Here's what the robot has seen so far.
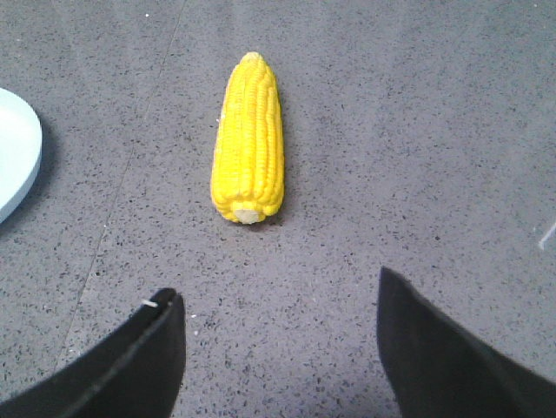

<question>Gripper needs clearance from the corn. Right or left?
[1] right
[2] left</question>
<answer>1</answer>
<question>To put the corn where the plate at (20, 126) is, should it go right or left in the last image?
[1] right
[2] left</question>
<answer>2</answer>
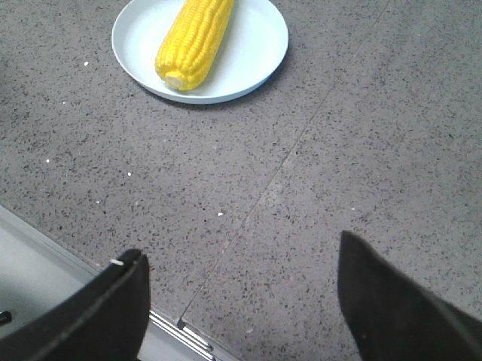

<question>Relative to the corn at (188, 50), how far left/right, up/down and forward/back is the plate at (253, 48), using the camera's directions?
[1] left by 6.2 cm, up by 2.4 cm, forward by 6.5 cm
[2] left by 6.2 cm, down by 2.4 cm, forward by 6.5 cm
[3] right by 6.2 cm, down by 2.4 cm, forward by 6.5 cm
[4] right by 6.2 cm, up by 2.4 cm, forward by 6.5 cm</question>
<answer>4</answer>
